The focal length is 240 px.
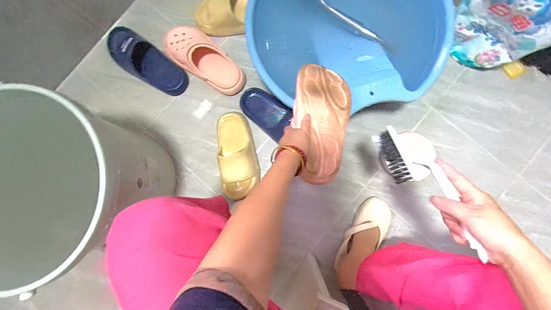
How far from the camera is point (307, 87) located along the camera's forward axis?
19.58 inches

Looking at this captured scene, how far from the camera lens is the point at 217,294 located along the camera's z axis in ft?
0.673

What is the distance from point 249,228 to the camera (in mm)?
281

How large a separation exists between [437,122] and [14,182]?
1.197 m

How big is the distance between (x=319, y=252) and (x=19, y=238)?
32.72 inches

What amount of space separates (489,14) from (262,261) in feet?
2.583

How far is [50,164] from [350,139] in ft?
3.114

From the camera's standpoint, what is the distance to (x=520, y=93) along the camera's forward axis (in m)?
0.708

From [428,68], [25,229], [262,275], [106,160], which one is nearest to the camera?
[262,275]

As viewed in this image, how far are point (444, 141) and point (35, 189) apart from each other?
4.073ft

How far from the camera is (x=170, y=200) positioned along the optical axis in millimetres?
280

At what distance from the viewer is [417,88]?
550mm

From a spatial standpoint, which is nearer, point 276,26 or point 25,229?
point 276,26

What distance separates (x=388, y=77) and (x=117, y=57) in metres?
0.800

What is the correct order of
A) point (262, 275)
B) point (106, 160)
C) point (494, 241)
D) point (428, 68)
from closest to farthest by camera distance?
point (262, 275), point (494, 241), point (106, 160), point (428, 68)

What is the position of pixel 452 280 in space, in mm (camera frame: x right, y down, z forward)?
(321, 227, 432)

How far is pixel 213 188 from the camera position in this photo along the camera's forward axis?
0.743m

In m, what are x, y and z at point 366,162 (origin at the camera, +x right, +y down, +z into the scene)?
(0.270, 0.022, 0.706)

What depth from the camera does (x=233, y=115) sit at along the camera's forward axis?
715 mm

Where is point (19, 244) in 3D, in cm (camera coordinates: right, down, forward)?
(-70.7, 24.8, 66.1)

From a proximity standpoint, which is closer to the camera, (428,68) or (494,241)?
(494,241)

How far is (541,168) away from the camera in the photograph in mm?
687

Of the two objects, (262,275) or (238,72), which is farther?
(238,72)
